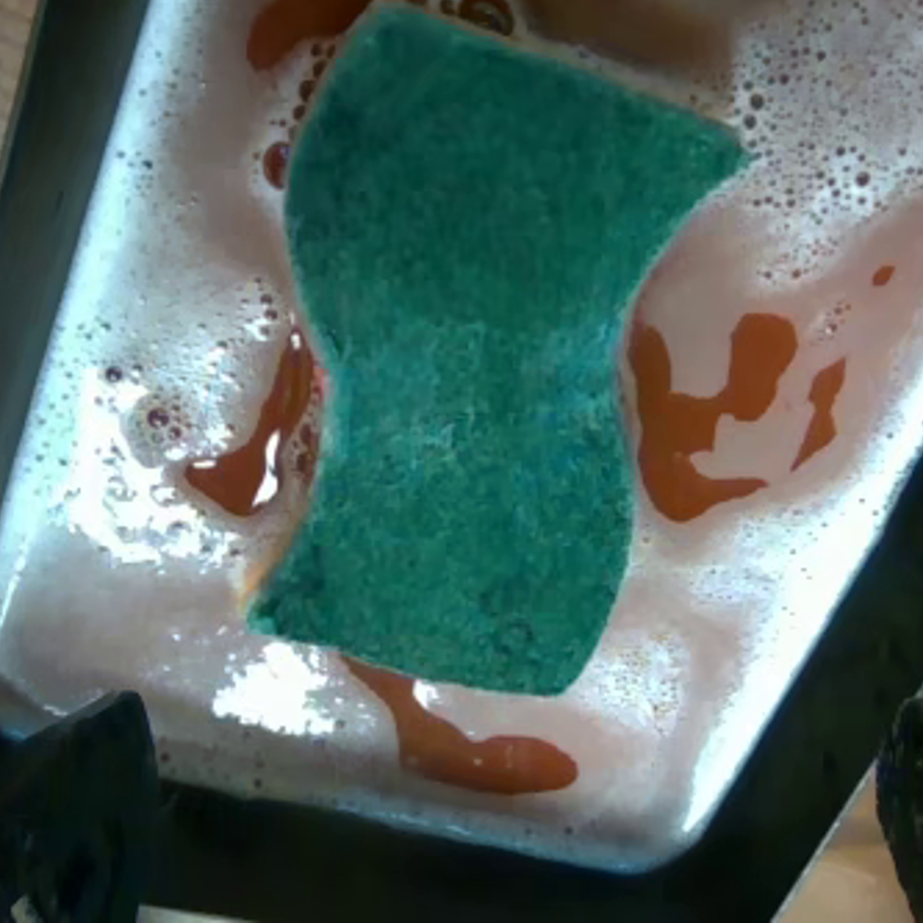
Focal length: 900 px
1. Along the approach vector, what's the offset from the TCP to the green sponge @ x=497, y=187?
About 79 mm.
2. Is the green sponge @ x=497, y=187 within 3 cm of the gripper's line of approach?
No.
